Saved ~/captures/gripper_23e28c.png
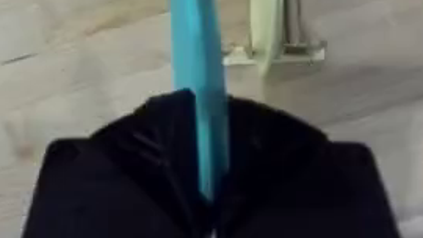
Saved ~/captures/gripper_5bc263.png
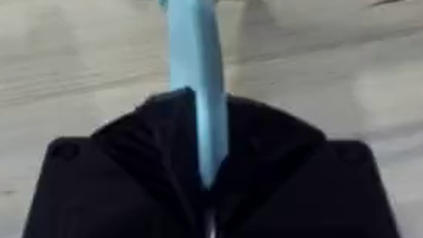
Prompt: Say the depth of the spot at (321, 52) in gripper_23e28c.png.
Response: Around 0.477 meters.

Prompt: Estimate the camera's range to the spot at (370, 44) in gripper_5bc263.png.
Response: Around 0.511 meters.

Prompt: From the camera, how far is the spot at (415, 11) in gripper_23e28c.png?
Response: Around 0.482 meters.

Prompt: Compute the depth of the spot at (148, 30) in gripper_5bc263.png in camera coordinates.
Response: Around 0.508 meters.

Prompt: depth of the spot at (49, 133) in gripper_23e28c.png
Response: Around 0.509 meters.

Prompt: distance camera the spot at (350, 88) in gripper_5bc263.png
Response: Around 0.513 meters.

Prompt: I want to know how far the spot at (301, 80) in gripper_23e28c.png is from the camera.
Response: Around 0.489 meters.

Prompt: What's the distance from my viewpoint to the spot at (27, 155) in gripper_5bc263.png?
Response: Around 0.512 meters.

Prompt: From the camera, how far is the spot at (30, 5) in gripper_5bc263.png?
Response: Around 0.506 meters.

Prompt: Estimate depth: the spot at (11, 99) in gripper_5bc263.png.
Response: Around 0.510 meters.

